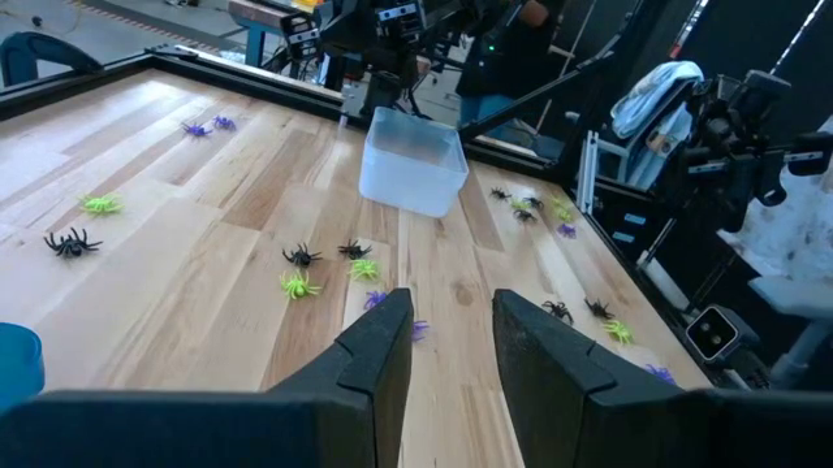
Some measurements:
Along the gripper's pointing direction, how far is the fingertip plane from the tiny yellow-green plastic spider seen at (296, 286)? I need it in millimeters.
212 mm
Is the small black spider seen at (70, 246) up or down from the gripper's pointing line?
down
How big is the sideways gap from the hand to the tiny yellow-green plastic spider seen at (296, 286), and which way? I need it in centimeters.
11.1 cm left
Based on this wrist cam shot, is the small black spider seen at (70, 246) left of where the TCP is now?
yes
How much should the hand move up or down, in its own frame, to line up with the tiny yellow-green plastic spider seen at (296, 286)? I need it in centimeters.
9.9 cm down
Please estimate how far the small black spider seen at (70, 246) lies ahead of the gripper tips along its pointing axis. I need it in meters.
0.188 m
